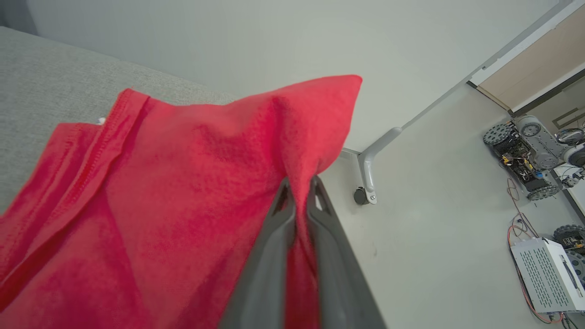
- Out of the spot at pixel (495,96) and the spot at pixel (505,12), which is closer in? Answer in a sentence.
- It's the spot at pixel (505,12).
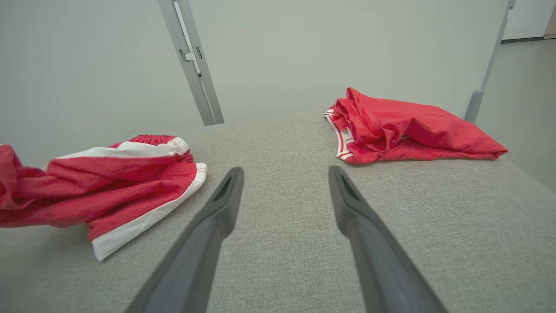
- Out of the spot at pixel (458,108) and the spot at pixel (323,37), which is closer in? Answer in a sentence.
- It's the spot at pixel (323,37).
